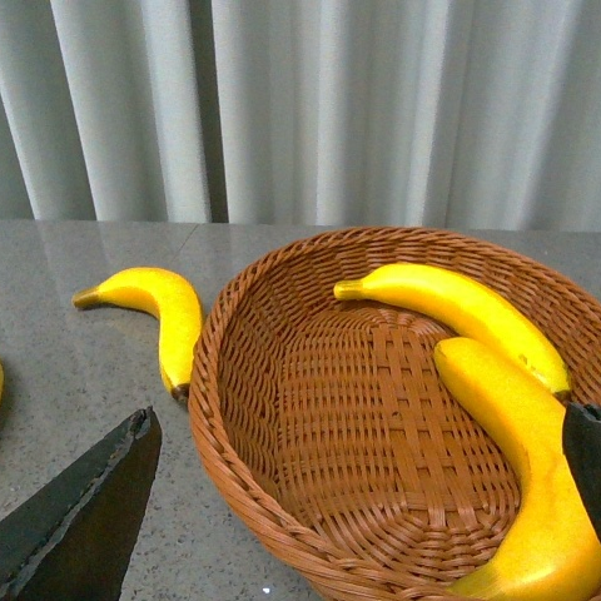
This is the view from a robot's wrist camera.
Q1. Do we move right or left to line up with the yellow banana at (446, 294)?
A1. Right.

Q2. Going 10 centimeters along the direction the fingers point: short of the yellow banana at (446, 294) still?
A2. Yes.

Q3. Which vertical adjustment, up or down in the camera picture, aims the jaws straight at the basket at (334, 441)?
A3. Down.

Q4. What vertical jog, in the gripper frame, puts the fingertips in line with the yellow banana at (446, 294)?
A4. Down by 11.6 centimeters.

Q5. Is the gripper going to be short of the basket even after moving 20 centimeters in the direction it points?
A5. No.

